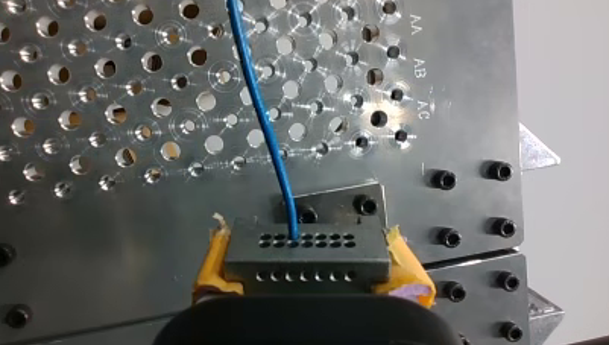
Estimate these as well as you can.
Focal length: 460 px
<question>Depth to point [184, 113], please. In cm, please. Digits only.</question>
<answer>20.9</answer>
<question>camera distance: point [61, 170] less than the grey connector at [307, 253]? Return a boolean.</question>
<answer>False</answer>
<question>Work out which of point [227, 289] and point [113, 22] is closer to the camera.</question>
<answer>point [227, 289]</answer>
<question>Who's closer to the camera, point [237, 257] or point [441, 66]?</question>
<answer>point [237, 257]</answer>
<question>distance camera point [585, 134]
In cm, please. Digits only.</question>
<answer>27.8</answer>
